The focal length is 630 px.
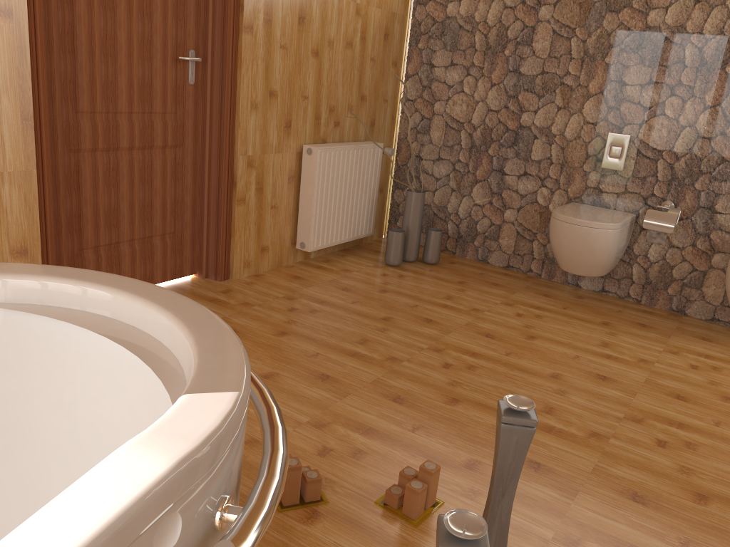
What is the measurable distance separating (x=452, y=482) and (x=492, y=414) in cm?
47

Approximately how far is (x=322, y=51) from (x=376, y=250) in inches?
52.2

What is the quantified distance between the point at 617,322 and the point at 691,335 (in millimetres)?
363

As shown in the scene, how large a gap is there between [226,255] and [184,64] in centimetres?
95

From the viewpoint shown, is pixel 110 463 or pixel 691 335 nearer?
pixel 110 463

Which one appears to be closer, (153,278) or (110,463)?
(110,463)

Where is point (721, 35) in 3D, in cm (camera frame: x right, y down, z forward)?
(179, -120, 317)

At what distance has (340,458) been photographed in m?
1.92

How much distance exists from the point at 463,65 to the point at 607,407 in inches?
94.7

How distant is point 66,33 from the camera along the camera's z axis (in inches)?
96.5

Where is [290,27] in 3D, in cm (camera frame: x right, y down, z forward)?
(-38, -126, 323)

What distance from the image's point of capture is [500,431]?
1.35 m

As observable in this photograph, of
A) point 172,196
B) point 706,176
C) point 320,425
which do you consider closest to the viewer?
point 320,425

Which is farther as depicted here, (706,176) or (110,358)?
(706,176)

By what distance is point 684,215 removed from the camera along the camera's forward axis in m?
3.43

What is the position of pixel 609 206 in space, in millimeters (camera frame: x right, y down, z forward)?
(1408, -383, 3636)

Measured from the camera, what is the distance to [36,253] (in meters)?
2.40

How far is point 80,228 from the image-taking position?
270 cm

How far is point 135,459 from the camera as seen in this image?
69cm

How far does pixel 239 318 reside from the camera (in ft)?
9.40

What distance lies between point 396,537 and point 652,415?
127cm

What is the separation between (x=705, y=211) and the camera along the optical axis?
3370mm

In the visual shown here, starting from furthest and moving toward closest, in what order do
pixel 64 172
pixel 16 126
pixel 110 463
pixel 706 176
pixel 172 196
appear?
pixel 706 176 → pixel 172 196 → pixel 64 172 → pixel 16 126 → pixel 110 463
